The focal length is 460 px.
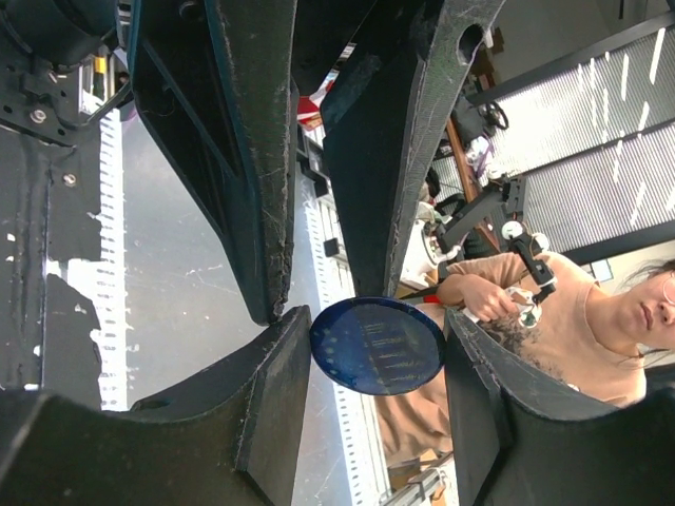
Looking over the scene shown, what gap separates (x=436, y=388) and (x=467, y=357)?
977 mm

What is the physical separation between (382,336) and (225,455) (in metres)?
0.078

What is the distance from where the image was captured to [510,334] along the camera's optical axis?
0.949 meters

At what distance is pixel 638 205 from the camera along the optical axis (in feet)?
10.921

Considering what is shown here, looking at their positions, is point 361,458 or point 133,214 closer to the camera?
point 133,214

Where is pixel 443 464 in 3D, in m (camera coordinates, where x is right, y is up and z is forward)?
(0.209, -0.417, 0.876)

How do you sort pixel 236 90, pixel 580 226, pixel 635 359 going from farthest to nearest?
pixel 580 226 > pixel 635 359 > pixel 236 90

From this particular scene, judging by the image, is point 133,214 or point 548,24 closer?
point 133,214

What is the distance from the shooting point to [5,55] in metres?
0.395

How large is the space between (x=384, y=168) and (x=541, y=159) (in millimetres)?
4131

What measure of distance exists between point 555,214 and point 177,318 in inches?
147.92

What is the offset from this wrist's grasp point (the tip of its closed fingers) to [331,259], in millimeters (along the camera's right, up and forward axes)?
(-20, 7, 635)

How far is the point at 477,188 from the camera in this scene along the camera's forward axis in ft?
9.319

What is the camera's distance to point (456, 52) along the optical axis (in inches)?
4.60

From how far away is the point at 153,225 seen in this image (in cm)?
48.1

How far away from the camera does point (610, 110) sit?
360.8 centimetres

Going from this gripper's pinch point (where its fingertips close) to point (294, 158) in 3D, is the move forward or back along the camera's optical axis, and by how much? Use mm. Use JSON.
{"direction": "back", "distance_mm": 36}

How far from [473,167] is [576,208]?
4.289 feet

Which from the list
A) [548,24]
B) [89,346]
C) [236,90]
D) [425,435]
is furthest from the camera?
[548,24]

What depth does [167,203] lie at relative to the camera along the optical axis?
507 millimetres

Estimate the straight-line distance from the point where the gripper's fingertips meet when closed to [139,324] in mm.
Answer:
341

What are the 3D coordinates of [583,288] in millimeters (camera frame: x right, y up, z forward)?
(510, -73, 894)

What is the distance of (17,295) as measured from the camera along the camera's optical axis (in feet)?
1.157

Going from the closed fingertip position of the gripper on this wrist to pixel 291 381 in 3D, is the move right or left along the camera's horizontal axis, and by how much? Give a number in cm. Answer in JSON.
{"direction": "left", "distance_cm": 2.2}

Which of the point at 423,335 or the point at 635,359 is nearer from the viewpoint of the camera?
the point at 423,335

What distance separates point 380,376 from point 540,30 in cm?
490.8

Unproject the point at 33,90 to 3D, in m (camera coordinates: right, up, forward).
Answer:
(-0.251, 0.135, 0.401)
